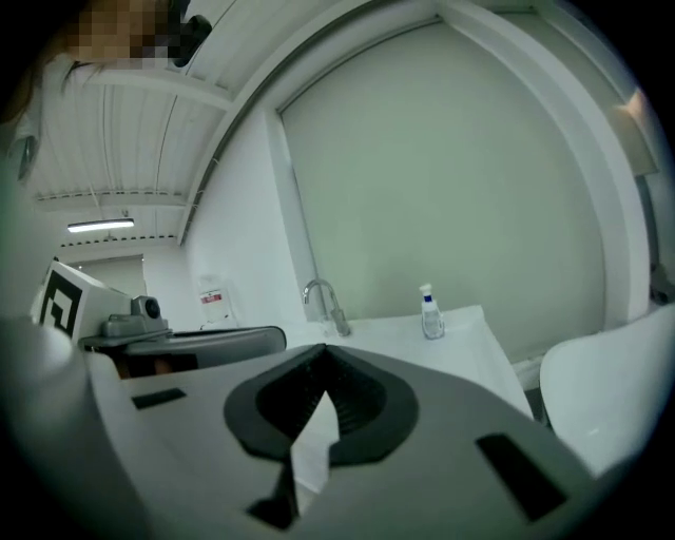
Depth of the surface at 419,287 from the viewer?

About 64.0 centimetres.

I wonder if the surface at 311,331 is further away from the camera than the surface at 225,197. Yes or no?

No.

Estimate depth: the surface at 317,167.

About 85.6 centimetres.

depth check: the surface at 235,262 vs the surface at 442,189, which is farther

The surface at 235,262.

What's the distance from my viewpoint to the surface at 207,158?

About 126.6 centimetres.

